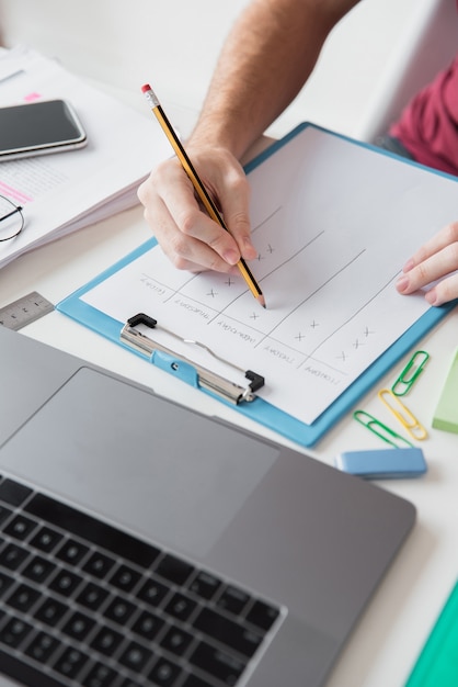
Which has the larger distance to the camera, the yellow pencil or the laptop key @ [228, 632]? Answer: the yellow pencil
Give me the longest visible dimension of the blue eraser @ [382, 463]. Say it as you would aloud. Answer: five centimetres
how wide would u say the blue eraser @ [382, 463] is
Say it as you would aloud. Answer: two centimetres
